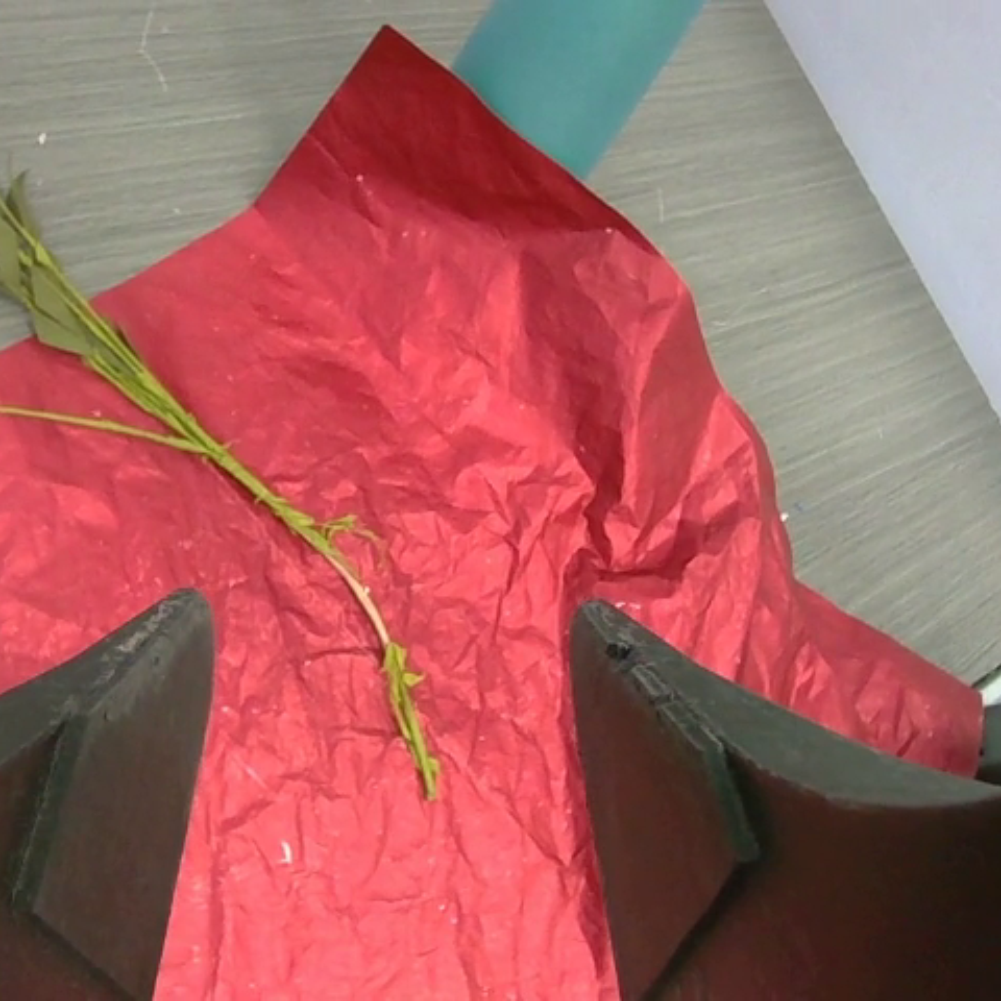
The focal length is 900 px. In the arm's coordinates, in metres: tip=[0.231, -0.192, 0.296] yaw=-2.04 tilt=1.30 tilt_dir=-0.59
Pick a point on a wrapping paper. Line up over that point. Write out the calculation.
Wrapping paper: pixel (424, 334)
Going straight down, the gripper lands at: (149, 784)
Error right in the image ≈ 0.115 m
Error up in the image ≈ 0.235 m
Image right, in the arm's axes = (cos(yaw), sin(yaw)) = (cos(-2.04), sin(-2.04)) = (-0.452, -0.892)
Image up, in the arm's axes = (-sin(yaw), cos(yaw)) = (0.892, -0.452)
Move = error right × image right + error up × image up = 0.115 × (-0.452, -0.892) + 0.235 × (0.892, -0.452) = (0.158, -0.209) m
Target = tip + move = (0.231, -0.192) + (0.158, -0.209) = (0.389, -0.401) m
Length of the move = √(0.158² + (-0.209)²) = 0.262 m
Lined up to begin with (within 0.02 m)? 0.262 ≥ 0.02, so no
